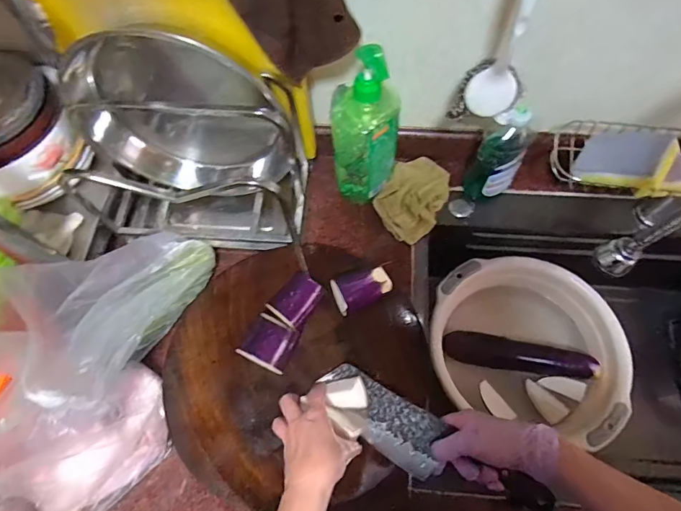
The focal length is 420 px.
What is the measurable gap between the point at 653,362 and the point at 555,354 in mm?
275

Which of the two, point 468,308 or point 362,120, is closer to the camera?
point 362,120

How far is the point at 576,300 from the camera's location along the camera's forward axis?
2.346ft

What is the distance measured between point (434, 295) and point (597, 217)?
1.039ft

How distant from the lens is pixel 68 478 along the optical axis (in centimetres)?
50.0

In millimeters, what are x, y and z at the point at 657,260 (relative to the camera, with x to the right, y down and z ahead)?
(561, 9, 749)

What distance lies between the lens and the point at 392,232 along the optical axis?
26.33 inches

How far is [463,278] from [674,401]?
0.467m

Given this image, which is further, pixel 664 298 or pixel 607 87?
pixel 664 298

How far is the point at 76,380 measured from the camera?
44.0 cm

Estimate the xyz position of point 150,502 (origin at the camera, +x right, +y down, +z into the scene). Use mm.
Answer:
(-237, 308, 531)

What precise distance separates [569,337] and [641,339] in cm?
19.2

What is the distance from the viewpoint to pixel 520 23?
41.2cm

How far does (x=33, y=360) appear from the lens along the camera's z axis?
428mm

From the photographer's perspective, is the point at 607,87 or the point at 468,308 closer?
the point at 607,87

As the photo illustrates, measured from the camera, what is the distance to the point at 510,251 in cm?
70.9

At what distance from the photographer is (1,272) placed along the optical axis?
17.04 inches

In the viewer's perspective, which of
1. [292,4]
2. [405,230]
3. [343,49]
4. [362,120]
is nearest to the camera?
[292,4]

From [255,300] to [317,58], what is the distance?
0.325 meters

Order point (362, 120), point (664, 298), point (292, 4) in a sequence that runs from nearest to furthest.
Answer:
point (292, 4), point (362, 120), point (664, 298)

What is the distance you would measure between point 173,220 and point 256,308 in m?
0.222

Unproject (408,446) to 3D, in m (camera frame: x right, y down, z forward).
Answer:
(0.079, 0.224, 0.497)
